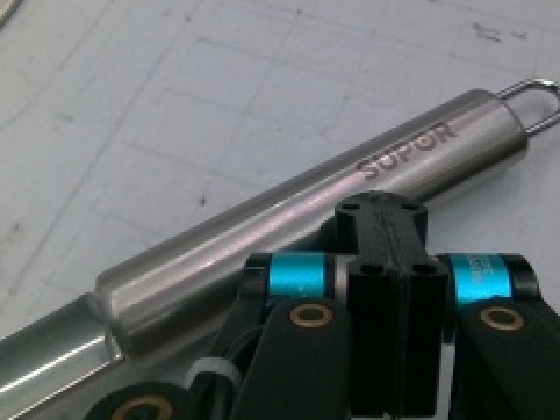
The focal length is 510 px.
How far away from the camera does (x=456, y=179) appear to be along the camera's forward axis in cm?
11.4

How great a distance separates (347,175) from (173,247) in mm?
39

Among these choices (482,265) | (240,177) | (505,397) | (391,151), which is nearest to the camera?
(505,397)

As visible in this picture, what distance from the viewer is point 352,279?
2.87 inches

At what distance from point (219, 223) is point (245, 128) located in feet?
0.123

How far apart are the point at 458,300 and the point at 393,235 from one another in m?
0.015

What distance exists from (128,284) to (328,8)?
0.102 m

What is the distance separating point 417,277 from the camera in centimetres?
7.1

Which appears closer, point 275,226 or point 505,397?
point 505,397

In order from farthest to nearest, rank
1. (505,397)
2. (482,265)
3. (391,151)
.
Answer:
(391,151) → (482,265) → (505,397)

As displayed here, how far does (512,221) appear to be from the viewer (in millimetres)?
118

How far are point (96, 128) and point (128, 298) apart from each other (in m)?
0.058

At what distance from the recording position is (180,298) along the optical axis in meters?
0.103

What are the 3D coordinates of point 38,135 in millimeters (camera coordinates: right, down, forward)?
(-64, -20, 140)

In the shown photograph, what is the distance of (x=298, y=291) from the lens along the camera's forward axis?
76 millimetres

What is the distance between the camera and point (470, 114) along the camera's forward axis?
11.7 cm

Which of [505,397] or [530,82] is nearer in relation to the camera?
[505,397]

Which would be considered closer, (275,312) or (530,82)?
(275,312)

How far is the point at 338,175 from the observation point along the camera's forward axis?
0.326 ft

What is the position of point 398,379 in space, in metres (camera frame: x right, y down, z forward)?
(0.018, 0.026, 0.075)

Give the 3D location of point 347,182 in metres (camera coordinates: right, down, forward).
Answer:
(0.013, -0.005, 0.098)

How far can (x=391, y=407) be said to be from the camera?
0.076m

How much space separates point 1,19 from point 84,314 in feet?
0.343
